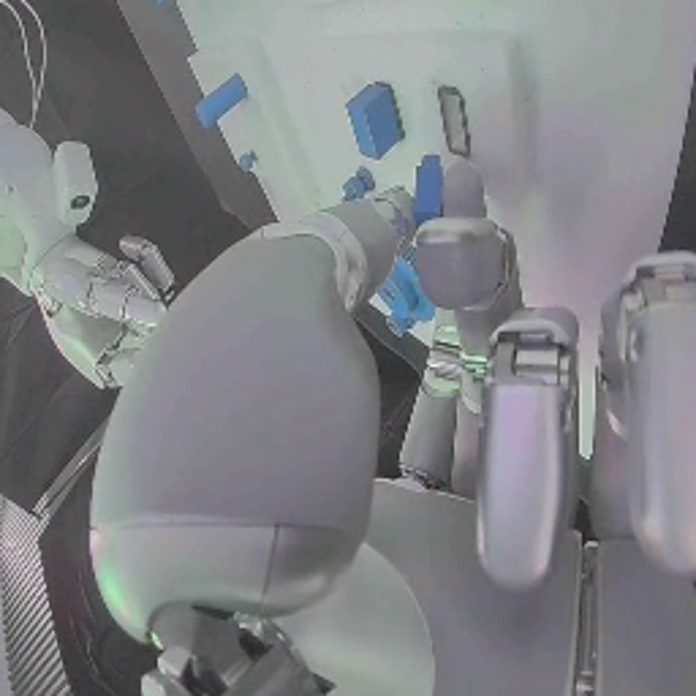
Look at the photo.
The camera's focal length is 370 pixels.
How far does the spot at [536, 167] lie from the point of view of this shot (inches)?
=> Estimated at 4.4 in.
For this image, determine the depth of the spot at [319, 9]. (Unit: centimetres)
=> That's 13.8 cm.
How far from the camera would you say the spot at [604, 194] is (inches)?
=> I'd estimate 3.8 in.
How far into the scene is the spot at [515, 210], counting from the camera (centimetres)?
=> It's 13.3 cm away.
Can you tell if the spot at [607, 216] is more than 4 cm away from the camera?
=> Yep
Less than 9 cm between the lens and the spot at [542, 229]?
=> Nope
